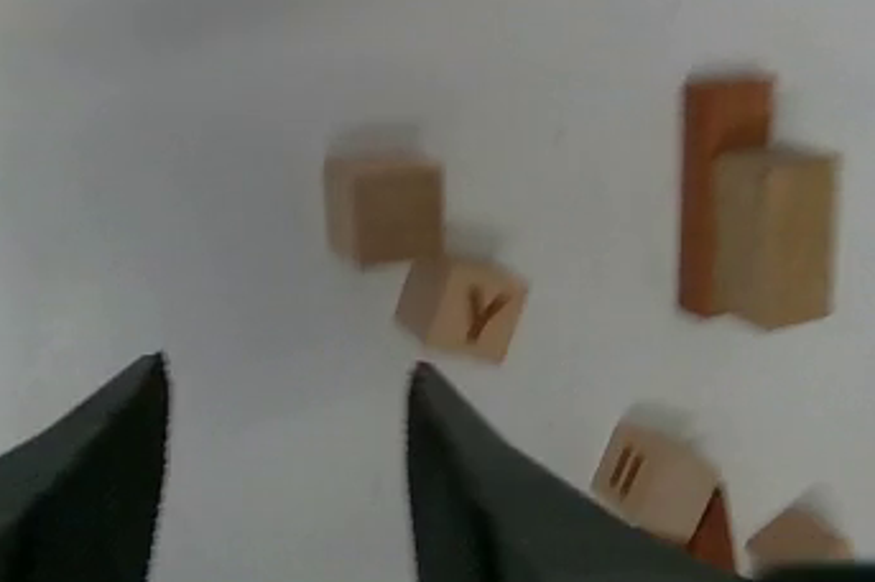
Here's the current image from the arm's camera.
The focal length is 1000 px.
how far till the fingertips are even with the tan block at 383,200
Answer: approximately 12.3 cm
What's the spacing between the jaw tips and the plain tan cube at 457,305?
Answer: approximately 17.5 cm
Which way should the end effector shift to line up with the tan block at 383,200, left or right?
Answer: right
